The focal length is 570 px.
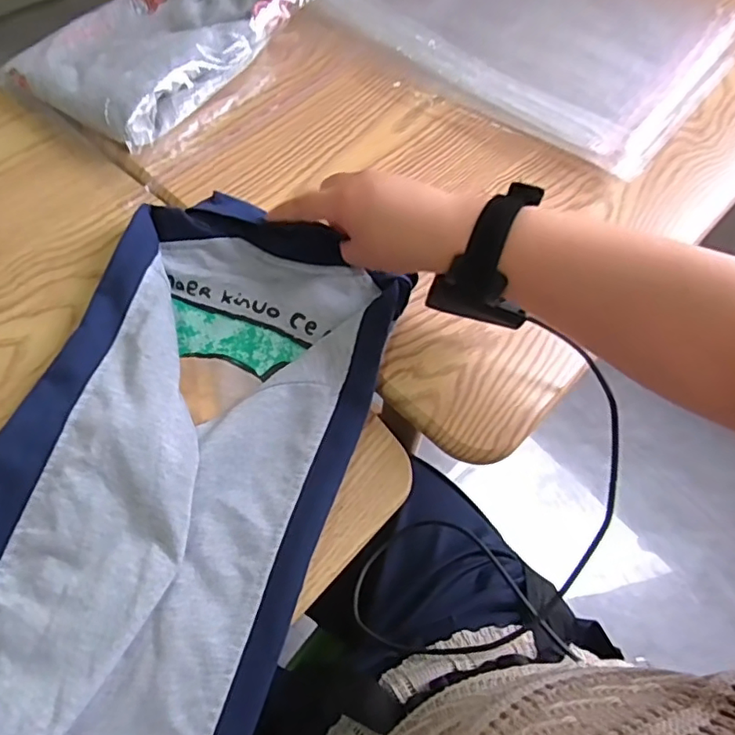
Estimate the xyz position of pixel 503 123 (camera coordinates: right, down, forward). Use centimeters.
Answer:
(12.5, -23.2, 58.2)

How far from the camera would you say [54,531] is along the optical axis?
32.0 centimetres

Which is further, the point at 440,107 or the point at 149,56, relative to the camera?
the point at 440,107

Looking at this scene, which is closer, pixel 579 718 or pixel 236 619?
pixel 579 718

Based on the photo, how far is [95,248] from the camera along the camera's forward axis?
0.452 meters

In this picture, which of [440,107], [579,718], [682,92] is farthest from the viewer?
[682,92]

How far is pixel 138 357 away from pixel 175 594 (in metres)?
0.158

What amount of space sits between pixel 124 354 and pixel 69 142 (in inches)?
10.20

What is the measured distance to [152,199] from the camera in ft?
1.585

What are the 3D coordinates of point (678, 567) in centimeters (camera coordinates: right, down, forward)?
(60.9, 40.4, 120.0)

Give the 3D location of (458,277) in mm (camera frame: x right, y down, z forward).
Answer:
(55, -56, 375)

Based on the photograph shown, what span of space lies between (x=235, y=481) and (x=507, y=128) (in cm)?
42.7

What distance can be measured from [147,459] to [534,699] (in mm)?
243

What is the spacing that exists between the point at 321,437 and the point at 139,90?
0.341m

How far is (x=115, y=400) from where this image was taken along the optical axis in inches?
13.84

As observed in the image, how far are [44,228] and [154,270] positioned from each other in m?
0.123

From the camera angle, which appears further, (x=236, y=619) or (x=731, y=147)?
(x=731, y=147)

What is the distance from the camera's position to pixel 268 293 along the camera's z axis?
0.437 meters

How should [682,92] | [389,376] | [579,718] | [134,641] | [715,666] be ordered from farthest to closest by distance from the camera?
1. [715,666]
2. [682,92]
3. [389,376]
4. [134,641]
5. [579,718]

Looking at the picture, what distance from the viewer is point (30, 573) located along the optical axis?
0.313m

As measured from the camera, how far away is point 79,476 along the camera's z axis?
0.330 meters

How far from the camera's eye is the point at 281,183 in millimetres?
513

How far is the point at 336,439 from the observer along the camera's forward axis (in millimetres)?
391
